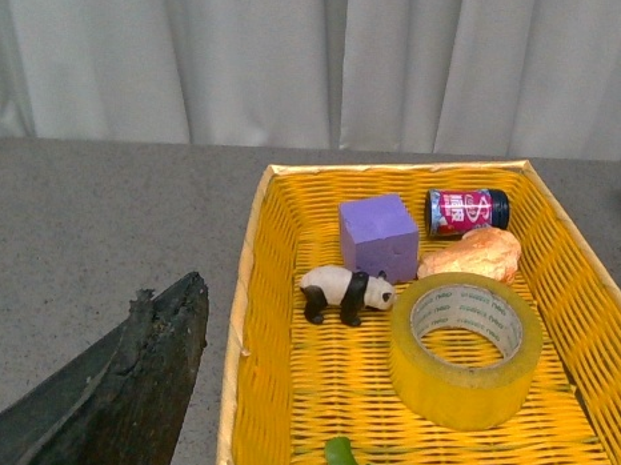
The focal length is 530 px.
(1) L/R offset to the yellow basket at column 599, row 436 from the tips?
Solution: 14.7 cm right
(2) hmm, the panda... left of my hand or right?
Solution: left
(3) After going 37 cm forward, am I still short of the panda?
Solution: no
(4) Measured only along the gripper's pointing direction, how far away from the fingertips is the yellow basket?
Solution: 15.6 cm
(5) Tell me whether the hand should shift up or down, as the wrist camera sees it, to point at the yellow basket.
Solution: down
